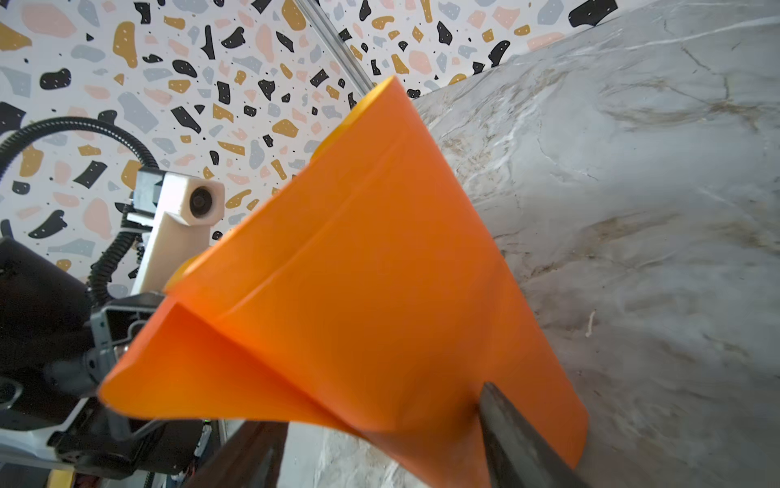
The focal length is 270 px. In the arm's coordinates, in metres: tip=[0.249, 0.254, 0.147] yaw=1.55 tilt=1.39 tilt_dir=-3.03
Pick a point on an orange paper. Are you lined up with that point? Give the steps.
Orange paper: pixel (347, 317)
Where the gripper would land, going straight down: (385, 398)
Gap right in the image: about 0.018 m (measured in the arm's xy plane; from this camera angle, the point appears left of the landing spot)
Gap up in the image: about -0.001 m
Image right, in the arm's axes = (cos(yaw), sin(yaw)) = (cos(1.55), sin(1.55)) = (0.021, 1.000)
Image up, in the arm's axes = (-sin(yaw), cos(yaw)) = (-1.000, 0.021)
Move = gap right * image right + gap up * image up = 0.018 * (0.021, 1.000) + (-0.001) * (-1.000, 0.021) = (0.001, 0.018) m
Goal = tip + move = (0.249, 0.254) + (0.001, 0.018) = (0.250, 0.272) m
Length of the move = sqrt(0.001^2 + 0.018^2) = 0.018 m
Lined up (within 0.02 m)? 0.018 < 0.02, so yes
